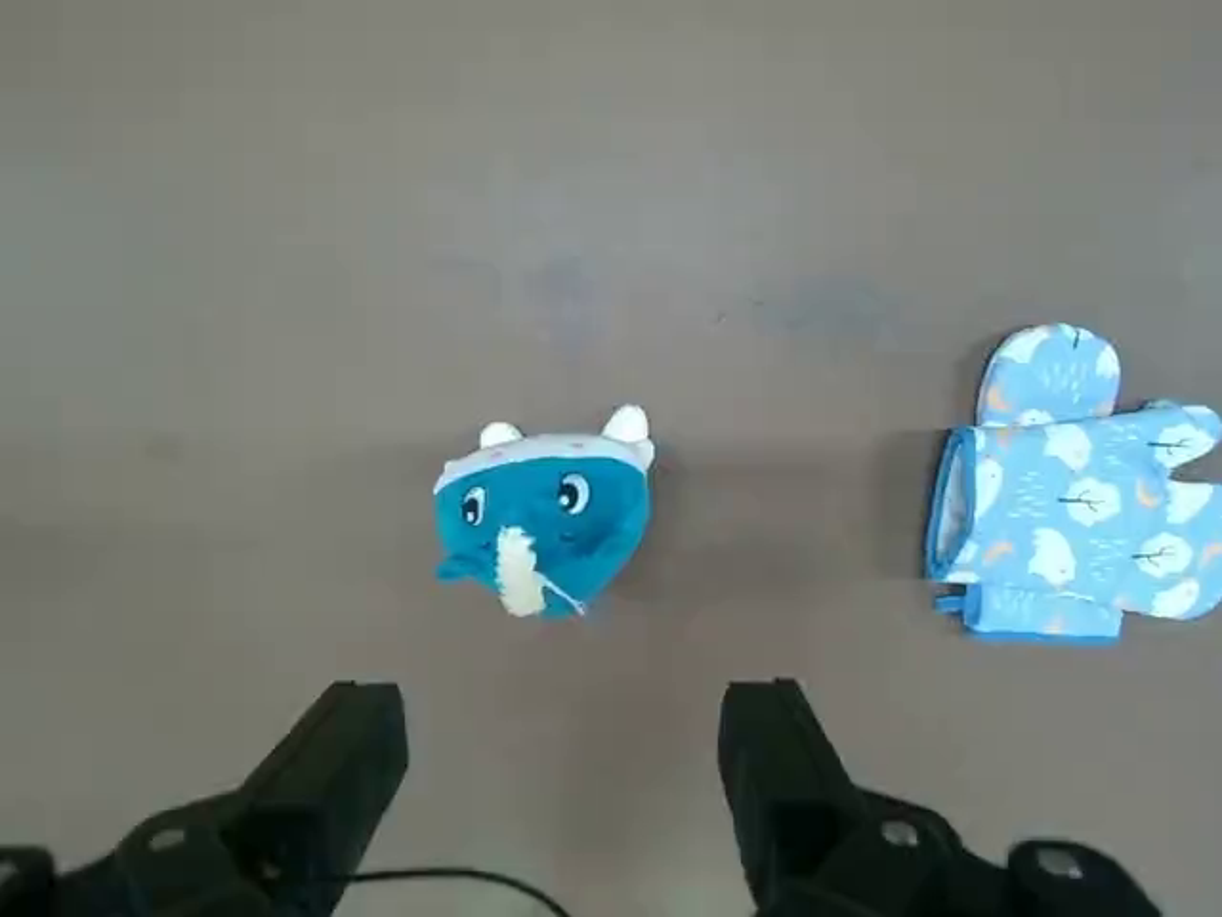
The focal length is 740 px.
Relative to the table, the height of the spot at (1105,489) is 42mm.
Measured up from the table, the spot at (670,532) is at 0mm.
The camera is 601mm above the table.
